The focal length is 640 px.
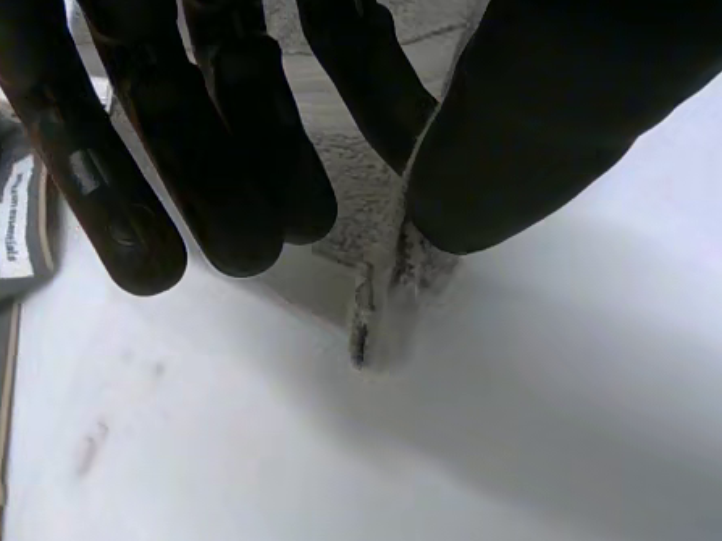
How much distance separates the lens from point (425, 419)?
21.9 centimetres

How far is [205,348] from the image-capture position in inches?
10.53

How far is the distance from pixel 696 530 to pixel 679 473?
15mm

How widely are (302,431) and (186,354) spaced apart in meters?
0.068

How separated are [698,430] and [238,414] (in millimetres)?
160

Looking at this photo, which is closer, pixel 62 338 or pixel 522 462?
pixel 522 462

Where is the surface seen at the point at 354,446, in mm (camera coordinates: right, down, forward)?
(-3, 63, 227)

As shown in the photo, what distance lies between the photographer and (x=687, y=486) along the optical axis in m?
0.183

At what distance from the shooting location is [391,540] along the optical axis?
0.693ft

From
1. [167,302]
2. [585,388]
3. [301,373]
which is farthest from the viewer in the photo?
[167,302]

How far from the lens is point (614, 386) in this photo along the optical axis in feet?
0.652

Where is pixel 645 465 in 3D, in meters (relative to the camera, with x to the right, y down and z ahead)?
(0.082, 0.057, 0.189)

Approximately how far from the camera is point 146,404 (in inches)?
10.69

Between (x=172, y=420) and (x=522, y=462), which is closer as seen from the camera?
(x=522, y=462)

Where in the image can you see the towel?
(378, 302)

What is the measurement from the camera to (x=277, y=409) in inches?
9.63

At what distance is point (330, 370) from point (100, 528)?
4.97 inches

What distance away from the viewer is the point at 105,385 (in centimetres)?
28.5
